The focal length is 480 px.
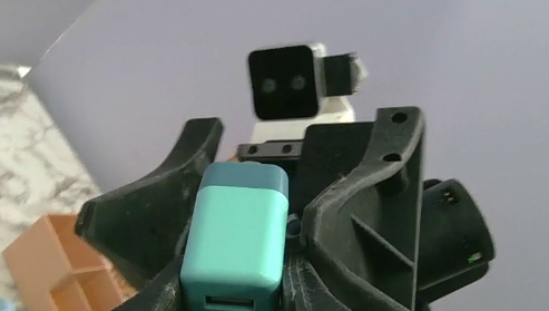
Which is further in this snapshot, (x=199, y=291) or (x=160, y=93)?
(x=160, y=93)

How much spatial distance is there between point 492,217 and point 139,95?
0.639 meters

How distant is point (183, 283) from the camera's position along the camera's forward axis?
0.377 ft

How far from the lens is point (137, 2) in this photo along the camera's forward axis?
885 mm

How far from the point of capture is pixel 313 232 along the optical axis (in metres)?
0.134

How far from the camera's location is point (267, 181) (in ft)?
0.462

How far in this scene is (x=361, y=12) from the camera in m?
0.795

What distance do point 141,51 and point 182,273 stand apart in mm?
830

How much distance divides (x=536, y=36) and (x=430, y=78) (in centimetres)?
15.6

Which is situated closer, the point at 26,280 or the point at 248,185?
the point at 248,185

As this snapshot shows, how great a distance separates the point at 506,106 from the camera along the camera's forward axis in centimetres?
74.9

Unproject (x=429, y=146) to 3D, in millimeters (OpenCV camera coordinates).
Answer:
(245, -13, 779)

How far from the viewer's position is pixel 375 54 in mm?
792

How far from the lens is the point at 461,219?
0.919 ft

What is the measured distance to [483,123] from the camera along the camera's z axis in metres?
0.757

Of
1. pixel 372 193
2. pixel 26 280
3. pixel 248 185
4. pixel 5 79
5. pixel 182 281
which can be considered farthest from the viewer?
pixel 5 79

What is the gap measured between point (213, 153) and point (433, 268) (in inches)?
5.72

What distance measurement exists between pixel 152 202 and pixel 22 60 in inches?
33.07

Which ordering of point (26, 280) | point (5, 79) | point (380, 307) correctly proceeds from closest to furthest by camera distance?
point (380, 307) → point (26, 280) → point (5, 79)

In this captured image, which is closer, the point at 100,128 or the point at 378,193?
the point at 378,193

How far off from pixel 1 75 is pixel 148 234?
0.793 meters

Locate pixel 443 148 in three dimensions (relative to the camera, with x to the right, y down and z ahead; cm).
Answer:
(26.7, -0.9, 77.4)

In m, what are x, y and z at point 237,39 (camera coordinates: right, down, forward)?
(-0.063, -0.195, 0.844)
